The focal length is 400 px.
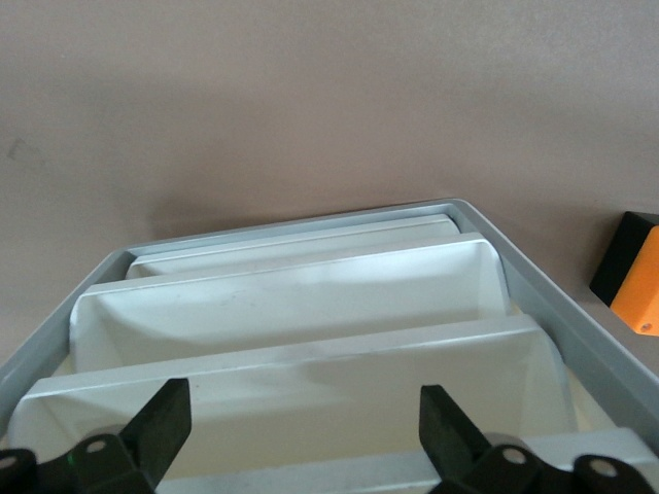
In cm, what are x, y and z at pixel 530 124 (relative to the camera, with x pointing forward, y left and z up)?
(29.1, -14.6, 9.4)

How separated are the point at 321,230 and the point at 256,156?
0.07 metres

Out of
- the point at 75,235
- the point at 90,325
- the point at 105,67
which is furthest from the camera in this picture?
the point at 75,235

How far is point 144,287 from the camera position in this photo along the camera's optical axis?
0.809ft

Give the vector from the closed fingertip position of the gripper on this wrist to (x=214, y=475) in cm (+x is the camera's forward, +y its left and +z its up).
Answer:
(-2.4, 3.1, -1.7)

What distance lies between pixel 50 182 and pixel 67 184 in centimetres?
1.3

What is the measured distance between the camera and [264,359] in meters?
0.19

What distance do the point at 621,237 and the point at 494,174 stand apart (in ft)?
0.40

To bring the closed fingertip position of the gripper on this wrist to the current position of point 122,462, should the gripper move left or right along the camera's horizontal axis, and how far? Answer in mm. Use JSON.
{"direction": "left", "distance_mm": 41}

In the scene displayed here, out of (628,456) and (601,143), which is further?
(601,143)

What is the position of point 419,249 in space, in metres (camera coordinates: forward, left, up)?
(0.237, -0.052, 0.001)

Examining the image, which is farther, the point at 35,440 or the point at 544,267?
the point at 544,267

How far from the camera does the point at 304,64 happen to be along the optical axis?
0.903 ft

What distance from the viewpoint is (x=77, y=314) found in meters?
0.24

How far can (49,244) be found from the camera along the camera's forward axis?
33.9 cm

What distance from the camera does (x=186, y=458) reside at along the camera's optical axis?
8.23 inches

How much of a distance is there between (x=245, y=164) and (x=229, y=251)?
69mm

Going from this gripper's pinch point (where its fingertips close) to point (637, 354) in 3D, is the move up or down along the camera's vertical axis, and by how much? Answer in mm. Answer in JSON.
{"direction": "down", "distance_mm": 38}

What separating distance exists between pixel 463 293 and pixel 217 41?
234mm

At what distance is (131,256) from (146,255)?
0.039 ft

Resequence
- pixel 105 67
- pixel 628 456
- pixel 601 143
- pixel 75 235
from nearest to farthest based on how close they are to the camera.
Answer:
pixel 628 456 → pixel 105 67 → pixel 601 143 → pixel 75 235

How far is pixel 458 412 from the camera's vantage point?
0.408 ft

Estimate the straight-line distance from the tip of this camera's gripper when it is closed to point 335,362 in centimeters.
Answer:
2.8

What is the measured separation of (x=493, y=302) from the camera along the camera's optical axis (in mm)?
233

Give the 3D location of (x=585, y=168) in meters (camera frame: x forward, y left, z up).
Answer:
(0.306, -0.195, 0.064)

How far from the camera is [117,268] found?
299 millimetres

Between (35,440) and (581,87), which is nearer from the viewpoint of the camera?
(35,440)
